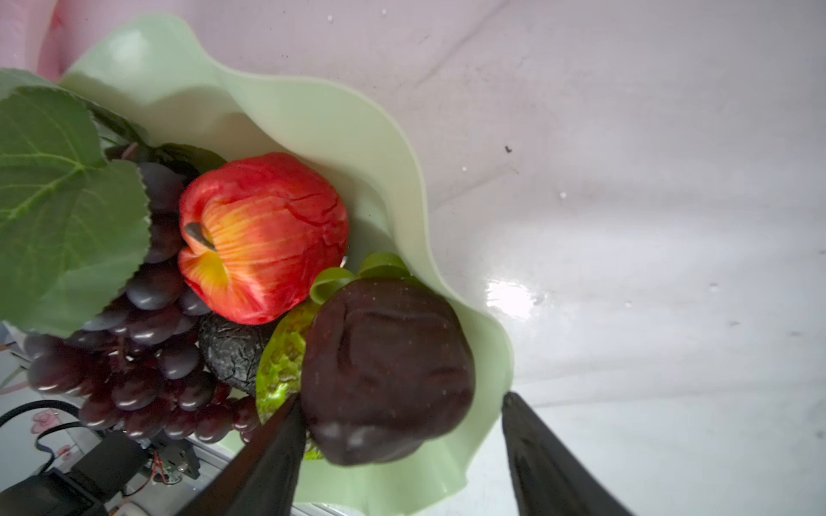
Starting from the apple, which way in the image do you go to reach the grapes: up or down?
down
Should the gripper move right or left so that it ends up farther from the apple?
right
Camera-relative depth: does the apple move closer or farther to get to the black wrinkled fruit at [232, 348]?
farther
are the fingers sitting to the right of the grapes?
yes
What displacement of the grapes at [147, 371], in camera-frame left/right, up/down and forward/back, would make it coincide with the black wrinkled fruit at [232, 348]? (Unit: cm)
right by 3.7 centimetres, up by 0.8 centimetres, forward by 0.8 centimetres
